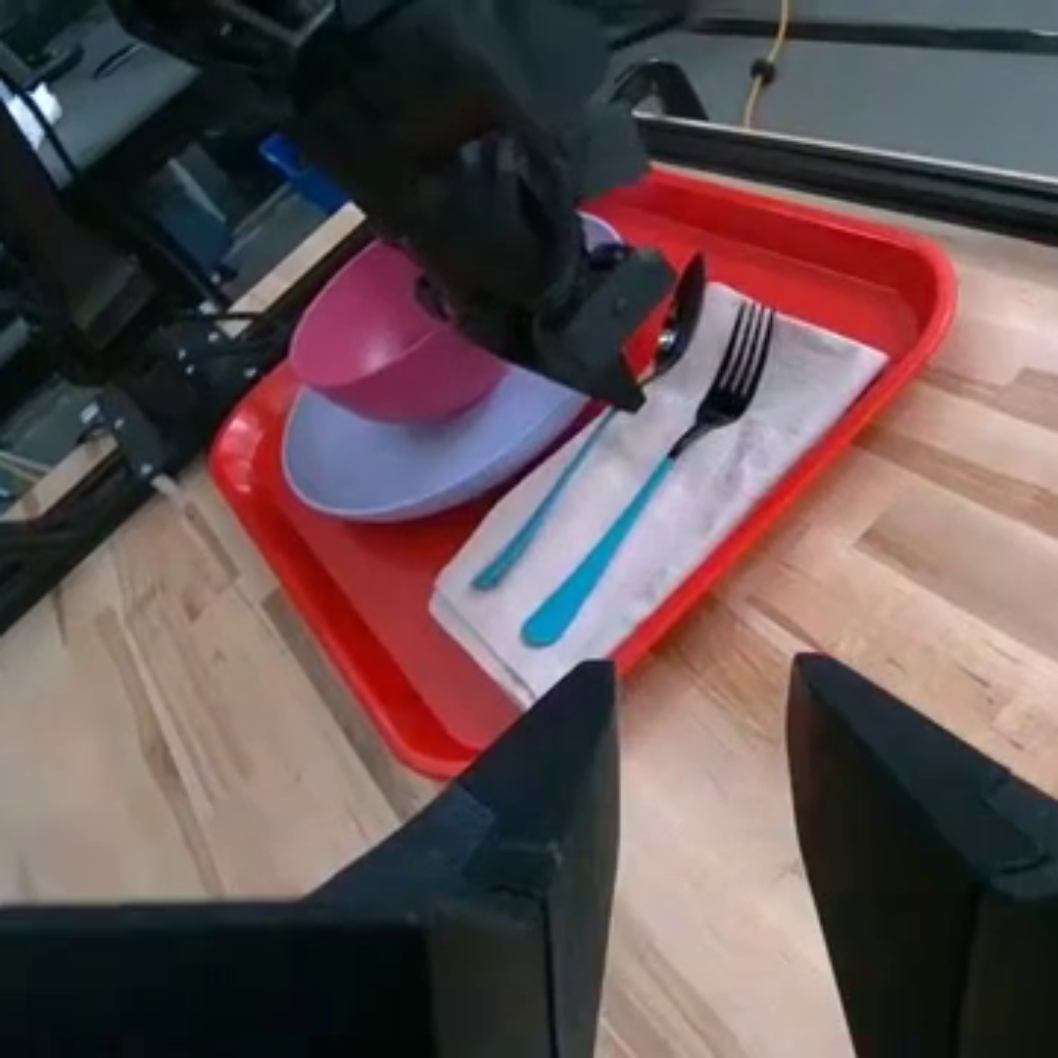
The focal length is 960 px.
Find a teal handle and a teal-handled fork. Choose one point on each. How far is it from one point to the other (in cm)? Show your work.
Teal handle: at (553, 615), depth ~ 44.7 cm
Teal-handled fork: at (750, 339), depth ~ 48.8 cm
Gap in the image plane ~ 16.8 cm
Depth gap = 48.8 - 44.7 = 4.1 cm
Straight-line distance = sqrt(gap in the image plane**2 + depth gap**2) = sqrt(16.8**2 + 4.1**2) = 17.3 cm
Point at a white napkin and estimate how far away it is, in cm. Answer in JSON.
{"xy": [821, 368], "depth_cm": 46.3}
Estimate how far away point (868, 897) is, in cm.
7.9
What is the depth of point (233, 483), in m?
0.641
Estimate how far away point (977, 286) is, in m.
0.463
